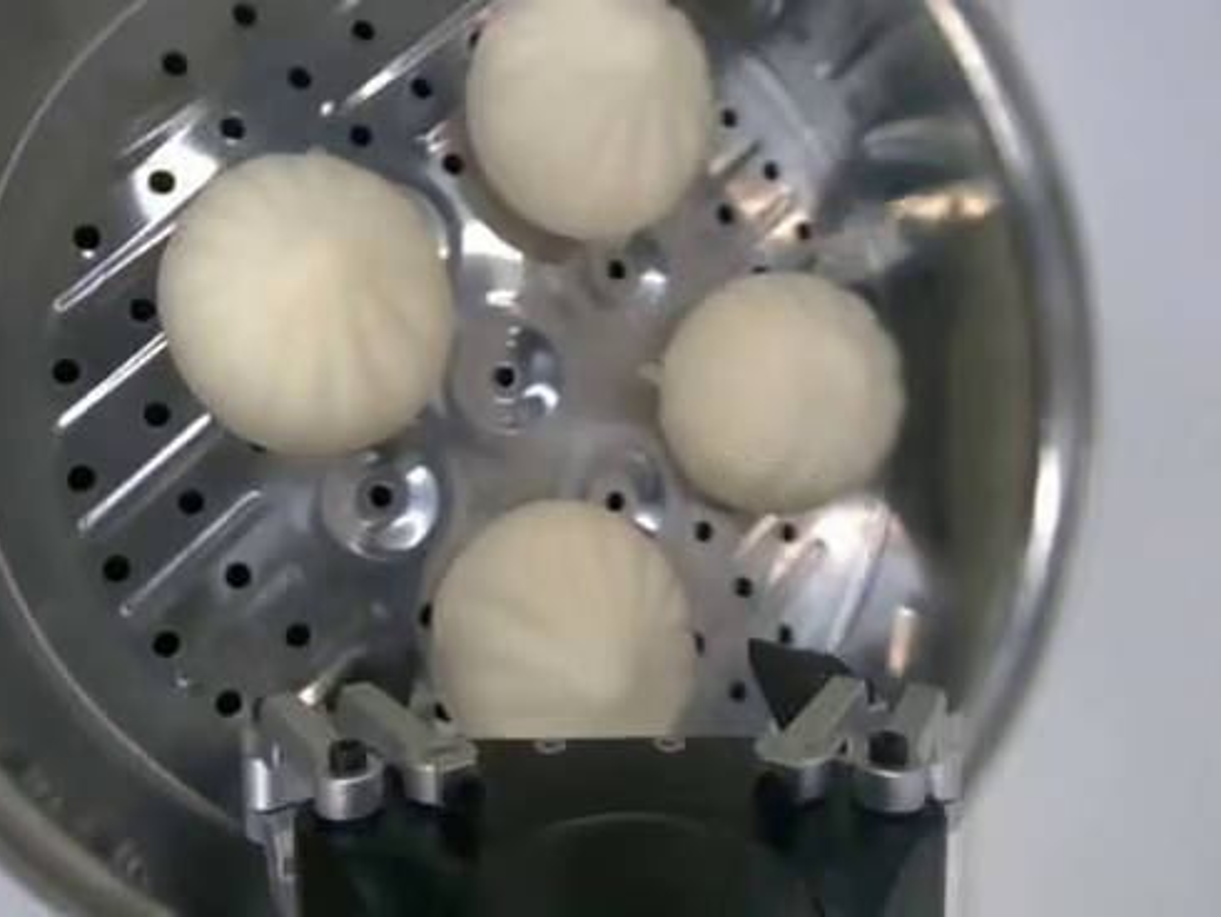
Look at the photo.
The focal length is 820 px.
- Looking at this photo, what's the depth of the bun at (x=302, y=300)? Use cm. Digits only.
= 18.3
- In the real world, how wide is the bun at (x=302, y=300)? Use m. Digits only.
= 0.067
